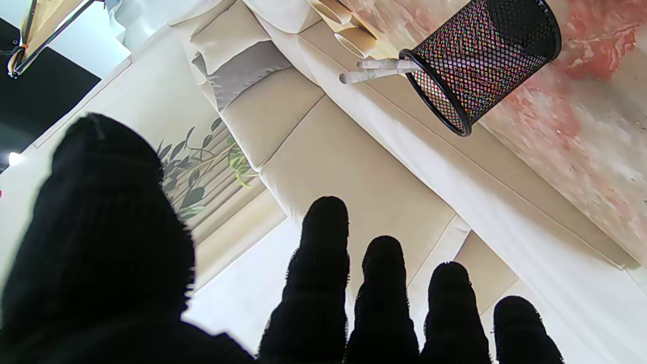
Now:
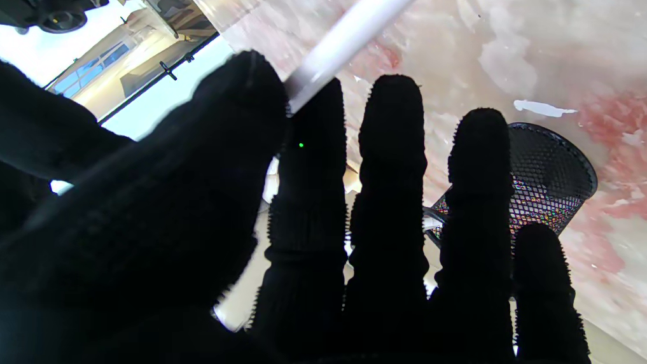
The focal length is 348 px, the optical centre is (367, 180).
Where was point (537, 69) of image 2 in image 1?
out of view
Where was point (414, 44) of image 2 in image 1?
out of view
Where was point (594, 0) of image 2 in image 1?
out of view
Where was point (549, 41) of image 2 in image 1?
out of view
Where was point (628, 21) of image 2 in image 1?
out of view
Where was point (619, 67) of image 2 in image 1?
out of view
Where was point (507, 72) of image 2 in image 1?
out of view
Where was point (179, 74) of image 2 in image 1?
out of view
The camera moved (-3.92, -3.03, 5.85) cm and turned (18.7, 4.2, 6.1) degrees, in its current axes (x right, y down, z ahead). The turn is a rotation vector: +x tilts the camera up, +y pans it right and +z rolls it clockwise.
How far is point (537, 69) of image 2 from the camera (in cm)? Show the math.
Match in image 1: out of view, so can't triangulate
Depth by eye ≈ 20.9 cm
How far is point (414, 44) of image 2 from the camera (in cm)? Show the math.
Match in image 1: out of view, so can't triangulate
Depth by eye ≈ 27.7 cm
